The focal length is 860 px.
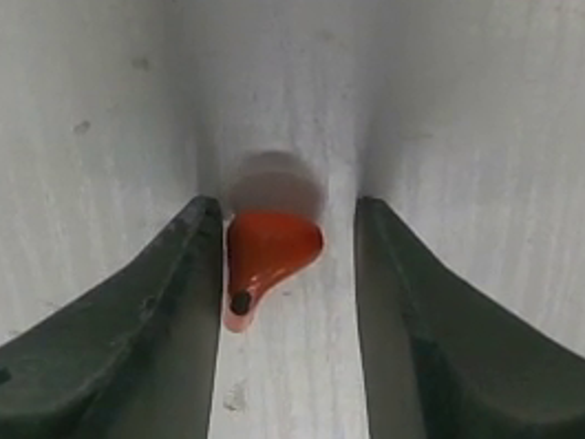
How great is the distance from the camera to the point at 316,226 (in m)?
0.149

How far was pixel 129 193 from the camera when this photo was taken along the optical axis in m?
0.151

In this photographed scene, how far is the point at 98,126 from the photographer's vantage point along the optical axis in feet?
0.462

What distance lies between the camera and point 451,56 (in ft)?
0.422

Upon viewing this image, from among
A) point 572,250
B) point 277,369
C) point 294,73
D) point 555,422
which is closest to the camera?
point 555,422

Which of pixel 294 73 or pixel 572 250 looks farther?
pixel 572 250

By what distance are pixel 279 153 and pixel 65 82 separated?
0.120ft

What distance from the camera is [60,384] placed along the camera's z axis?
0.074 meters

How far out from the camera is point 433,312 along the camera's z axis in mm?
95

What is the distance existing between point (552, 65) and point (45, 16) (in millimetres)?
77

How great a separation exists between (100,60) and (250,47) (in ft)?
0.078

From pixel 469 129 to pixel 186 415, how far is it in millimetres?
67

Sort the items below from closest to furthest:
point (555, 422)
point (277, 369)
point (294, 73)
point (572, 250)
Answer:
1. point (555, 422)
2. point (294, 73)
3. point (572, 250)
4. point (277, 369)

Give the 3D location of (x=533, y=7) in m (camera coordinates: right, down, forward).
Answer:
(0.035, -0.031, 0.122)

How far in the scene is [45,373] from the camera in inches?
3.07

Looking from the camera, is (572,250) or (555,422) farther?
(572,250)

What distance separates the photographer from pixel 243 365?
0.597ft

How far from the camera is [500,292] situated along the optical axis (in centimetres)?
16.3

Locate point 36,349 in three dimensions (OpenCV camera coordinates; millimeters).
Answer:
(-25, 12, 85)

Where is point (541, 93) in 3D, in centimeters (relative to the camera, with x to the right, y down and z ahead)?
(3.9, -2.0, 13.2)

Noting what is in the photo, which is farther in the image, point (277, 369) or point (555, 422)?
point (277, 369)

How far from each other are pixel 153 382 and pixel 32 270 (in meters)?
0.097
